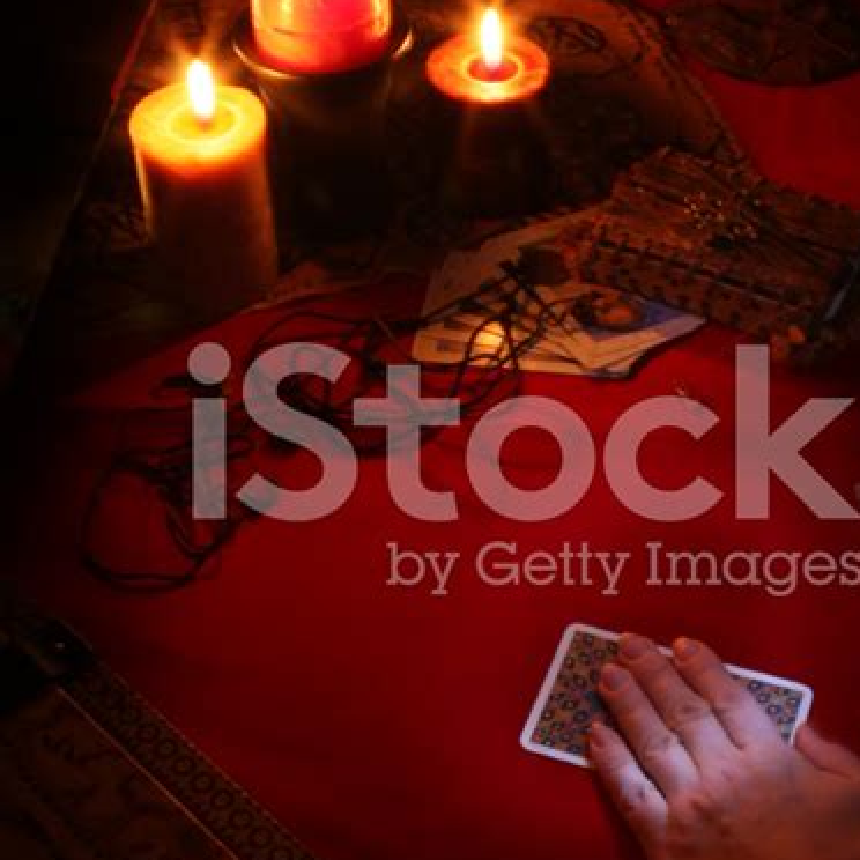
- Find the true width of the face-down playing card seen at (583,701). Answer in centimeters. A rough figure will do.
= 5
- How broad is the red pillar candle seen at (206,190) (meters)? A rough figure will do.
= 0.05
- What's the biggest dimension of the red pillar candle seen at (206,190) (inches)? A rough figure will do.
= 4
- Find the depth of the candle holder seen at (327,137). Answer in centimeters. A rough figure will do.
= 101
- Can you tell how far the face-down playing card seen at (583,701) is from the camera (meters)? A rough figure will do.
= 0.86
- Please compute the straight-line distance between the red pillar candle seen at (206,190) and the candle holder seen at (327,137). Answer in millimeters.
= 69
